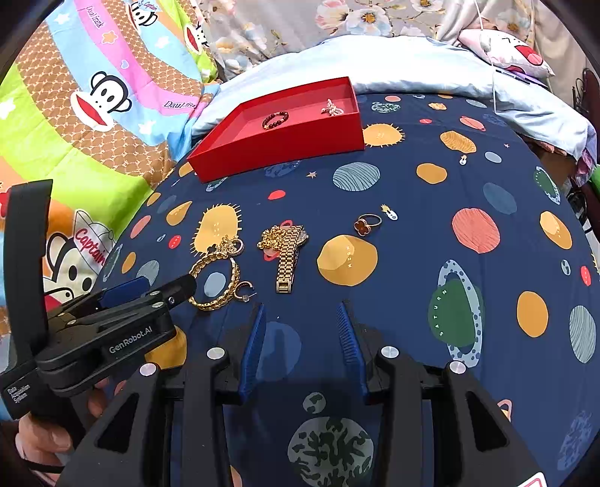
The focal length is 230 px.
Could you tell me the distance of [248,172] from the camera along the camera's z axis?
0.298 meters

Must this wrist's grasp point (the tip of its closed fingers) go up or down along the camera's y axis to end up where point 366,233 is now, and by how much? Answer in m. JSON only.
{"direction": "up", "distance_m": 0.051}

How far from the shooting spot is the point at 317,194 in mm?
227

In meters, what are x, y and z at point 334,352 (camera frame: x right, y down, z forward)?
(0.021, 0.064, 0.136)

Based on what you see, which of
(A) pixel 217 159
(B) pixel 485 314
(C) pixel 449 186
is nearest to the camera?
(B) pixel 485 314

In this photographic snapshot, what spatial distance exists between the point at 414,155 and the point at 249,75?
3.061 ft

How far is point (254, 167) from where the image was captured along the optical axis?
29.1 cm

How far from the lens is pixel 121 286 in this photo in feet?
0.540

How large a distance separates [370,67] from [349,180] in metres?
0.467

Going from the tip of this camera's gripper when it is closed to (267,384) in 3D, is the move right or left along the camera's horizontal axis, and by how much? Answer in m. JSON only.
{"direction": "left", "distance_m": 0.024}

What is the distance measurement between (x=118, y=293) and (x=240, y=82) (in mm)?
936

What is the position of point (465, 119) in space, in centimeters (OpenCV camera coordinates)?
(26.3, -21.4, 25.7)

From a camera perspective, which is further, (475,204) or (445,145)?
(445,145)

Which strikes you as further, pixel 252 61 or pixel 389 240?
pixel 252 61

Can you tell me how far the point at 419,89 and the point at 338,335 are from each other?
1.569 feet

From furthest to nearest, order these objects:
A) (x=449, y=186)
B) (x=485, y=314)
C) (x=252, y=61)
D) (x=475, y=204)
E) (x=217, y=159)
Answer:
1. (x=252, y=61)
2. (x=217, y=159)
3. (x=449, y=186)
4. (x=475, y=204)
5. (x=485, y=314)

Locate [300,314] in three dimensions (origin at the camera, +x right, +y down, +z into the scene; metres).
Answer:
(-0.001, 0.044, 0.158)

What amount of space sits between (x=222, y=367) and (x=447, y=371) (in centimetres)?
8.0

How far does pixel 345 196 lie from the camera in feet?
0.707

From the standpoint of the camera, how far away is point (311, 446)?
4.02 inches

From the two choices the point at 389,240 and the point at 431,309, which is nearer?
the point at 431,309

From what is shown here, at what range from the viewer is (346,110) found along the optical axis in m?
0.348

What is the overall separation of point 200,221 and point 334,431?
255 mm

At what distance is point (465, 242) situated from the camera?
14.9 cm

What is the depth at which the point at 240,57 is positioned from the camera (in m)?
0.892

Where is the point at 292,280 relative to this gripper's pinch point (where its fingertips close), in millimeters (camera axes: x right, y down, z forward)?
(-8, -15, 47)

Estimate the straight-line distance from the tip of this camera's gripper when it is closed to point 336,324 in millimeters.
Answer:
30
